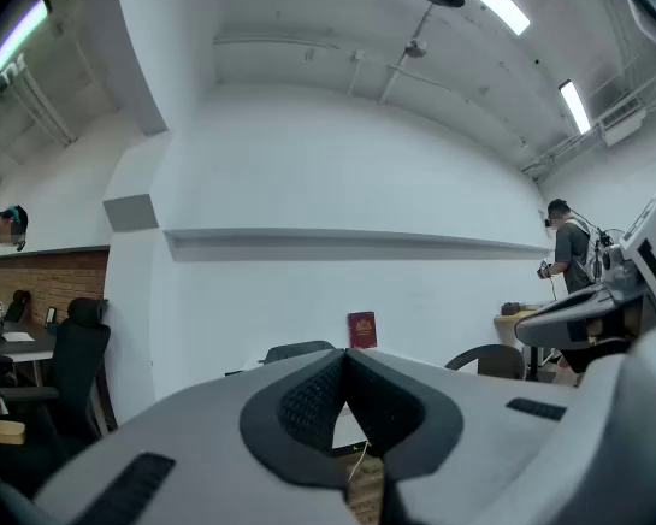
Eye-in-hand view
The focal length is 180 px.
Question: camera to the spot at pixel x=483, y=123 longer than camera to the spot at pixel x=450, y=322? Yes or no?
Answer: Yes.

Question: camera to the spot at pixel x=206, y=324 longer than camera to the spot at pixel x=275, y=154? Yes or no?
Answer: No.

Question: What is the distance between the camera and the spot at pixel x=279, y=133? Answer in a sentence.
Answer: In this image, the depth of the spot at pixel x=279, y=133 is roughly 122.1 cm.

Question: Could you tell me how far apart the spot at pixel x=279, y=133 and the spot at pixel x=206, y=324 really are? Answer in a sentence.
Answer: Taking depth into account, the spot at pixel x=279, y=133 and the spot at pixel x=206, y=324 are 143.5 cm apart.

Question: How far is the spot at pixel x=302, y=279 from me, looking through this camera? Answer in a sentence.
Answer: The range from the camera to the spot at pixel x=302, y=279 is 114.9 cm.

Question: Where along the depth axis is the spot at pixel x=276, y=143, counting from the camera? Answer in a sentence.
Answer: The spot at pixel x=276, y=143 appears at a camera distance of 118.5 cm.

